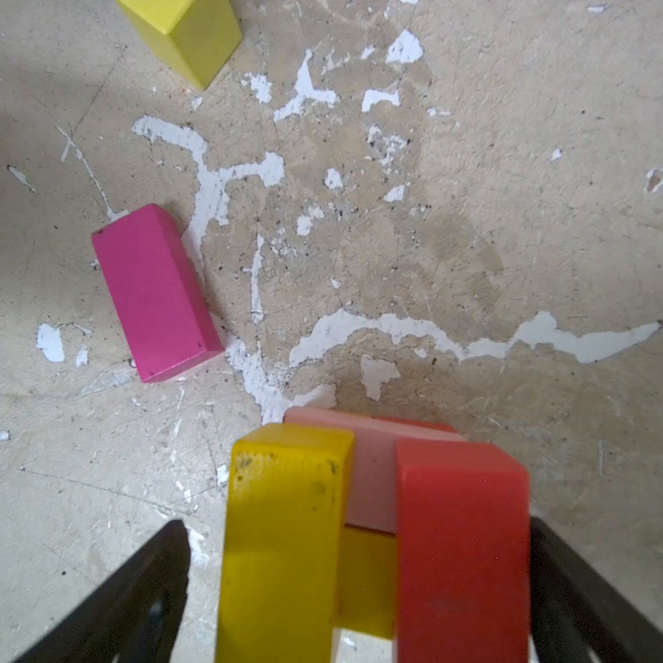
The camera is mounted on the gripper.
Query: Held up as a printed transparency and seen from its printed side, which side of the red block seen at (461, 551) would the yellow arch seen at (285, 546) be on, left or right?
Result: Left.
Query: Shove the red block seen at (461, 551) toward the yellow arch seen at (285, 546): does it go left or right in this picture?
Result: Left.
